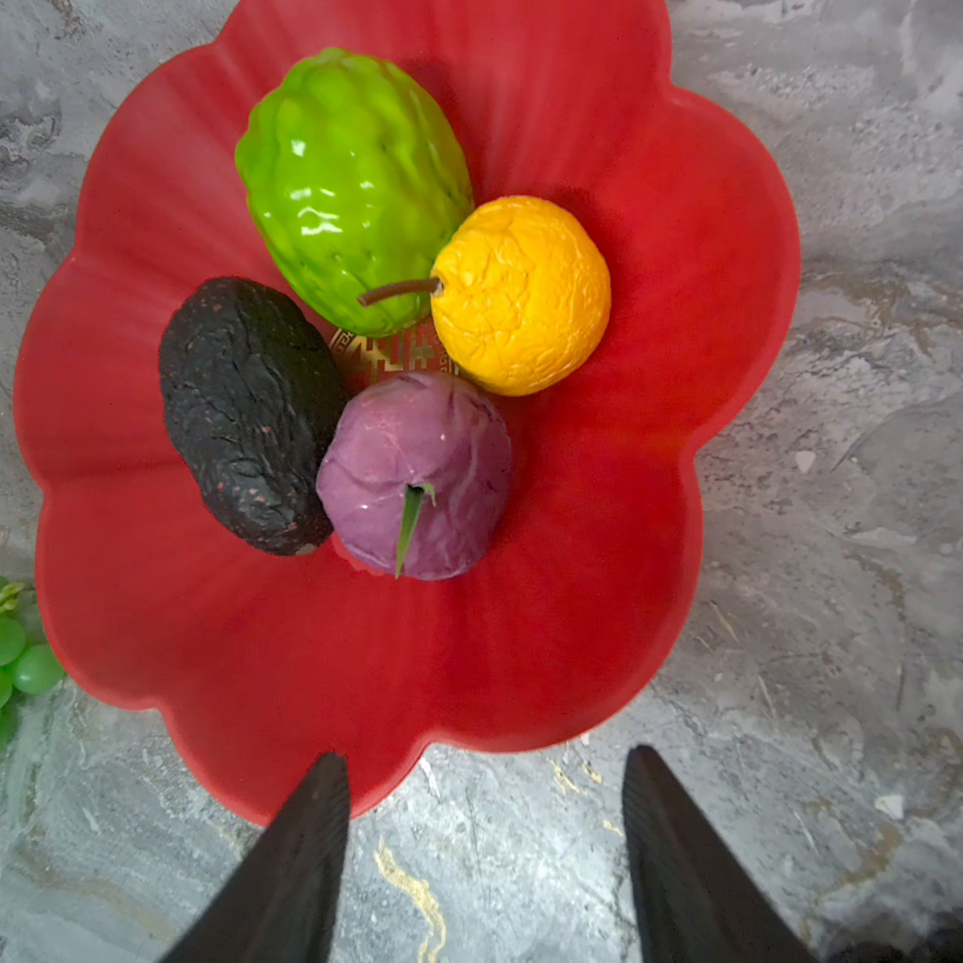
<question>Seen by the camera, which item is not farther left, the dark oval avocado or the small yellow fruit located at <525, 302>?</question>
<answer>the small yellow fruit</answer>
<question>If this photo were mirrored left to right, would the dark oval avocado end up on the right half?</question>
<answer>yes</answer>
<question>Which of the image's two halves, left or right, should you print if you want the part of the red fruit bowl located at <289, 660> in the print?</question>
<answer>left</answer>
